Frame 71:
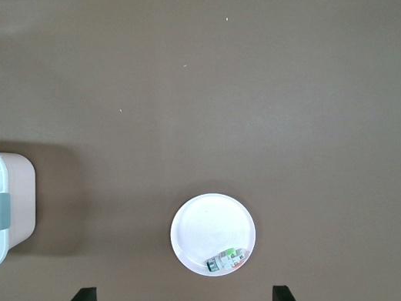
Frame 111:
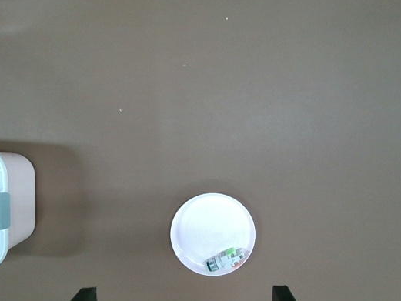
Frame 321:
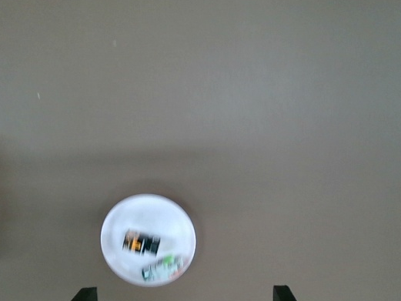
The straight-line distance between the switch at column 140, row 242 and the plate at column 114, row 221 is 6.9 cm.
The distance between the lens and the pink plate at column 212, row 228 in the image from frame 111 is 65.9 cm.
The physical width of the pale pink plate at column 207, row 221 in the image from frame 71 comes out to 18.5 cm.
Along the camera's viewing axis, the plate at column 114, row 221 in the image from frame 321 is 58.1 cm out.
